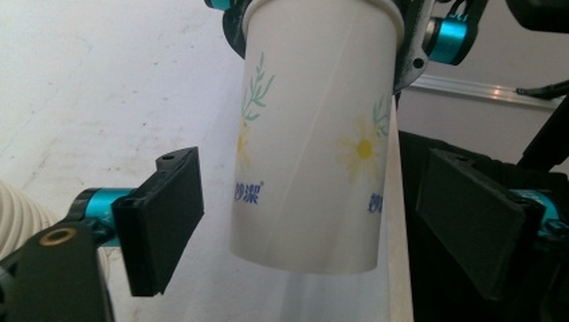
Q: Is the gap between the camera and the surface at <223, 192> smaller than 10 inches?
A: yes
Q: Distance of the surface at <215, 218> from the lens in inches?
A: 7.8 inches
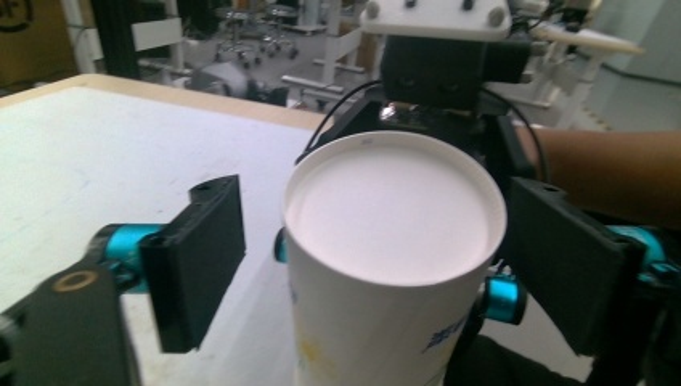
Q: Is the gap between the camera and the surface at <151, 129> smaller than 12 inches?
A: no
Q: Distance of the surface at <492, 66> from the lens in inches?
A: 5.7 inches
